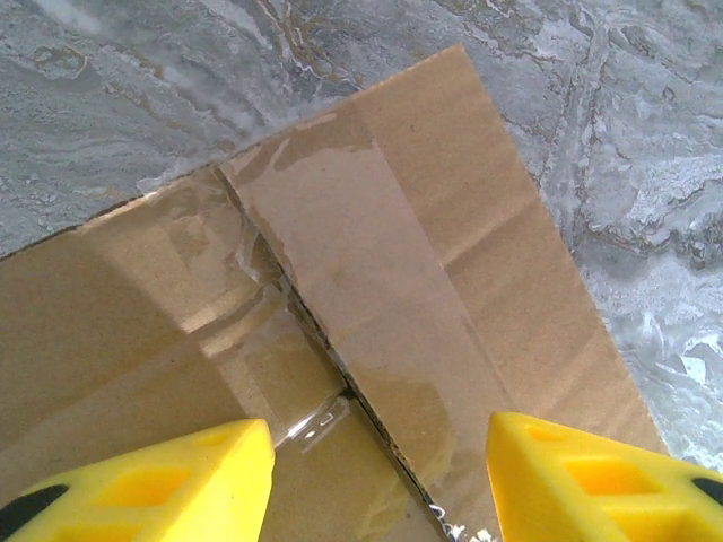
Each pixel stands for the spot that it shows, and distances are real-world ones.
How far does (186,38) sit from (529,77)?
23.2 cm

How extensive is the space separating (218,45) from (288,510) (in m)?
0.242

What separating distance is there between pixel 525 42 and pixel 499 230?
0.278m

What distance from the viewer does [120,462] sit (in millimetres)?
70

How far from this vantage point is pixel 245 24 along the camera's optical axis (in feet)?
0.821

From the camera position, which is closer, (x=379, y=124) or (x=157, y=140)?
(x=379, y=124)

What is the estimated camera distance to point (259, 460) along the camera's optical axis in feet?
0.288

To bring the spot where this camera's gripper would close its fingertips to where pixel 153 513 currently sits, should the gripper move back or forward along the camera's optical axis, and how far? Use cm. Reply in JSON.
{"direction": "back", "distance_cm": 3.5}

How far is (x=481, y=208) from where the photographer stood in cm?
10.5

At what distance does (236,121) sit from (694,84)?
39.3 centimetres

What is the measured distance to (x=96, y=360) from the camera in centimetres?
7.7

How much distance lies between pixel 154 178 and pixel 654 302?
37.7 cm

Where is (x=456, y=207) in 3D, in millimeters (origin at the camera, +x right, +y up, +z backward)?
(21, 15, -102)

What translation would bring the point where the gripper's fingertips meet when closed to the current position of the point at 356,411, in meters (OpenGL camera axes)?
(-0.004, 0.005, -0.003)

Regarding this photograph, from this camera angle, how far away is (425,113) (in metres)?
0.099

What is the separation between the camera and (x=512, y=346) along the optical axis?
10.8 cm

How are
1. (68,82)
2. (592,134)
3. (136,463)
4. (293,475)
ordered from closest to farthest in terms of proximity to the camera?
(136,463) → (293,475) → (68,82) → (592,134)

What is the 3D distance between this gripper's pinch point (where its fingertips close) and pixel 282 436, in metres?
0.019

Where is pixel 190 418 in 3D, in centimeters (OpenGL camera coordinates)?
(-3.3, -2.7, -8.3)

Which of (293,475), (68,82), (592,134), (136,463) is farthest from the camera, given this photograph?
(592,134)

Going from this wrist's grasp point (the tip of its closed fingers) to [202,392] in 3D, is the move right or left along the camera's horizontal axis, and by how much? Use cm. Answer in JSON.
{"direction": "left", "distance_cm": 3.2}

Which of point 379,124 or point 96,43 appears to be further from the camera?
point 96,43

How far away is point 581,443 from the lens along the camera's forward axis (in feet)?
0.241

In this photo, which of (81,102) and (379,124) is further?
(81,102)

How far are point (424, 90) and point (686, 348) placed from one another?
389 mm

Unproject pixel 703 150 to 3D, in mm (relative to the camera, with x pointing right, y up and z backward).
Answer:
(296, 107, -386)

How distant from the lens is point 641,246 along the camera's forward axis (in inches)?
14.00
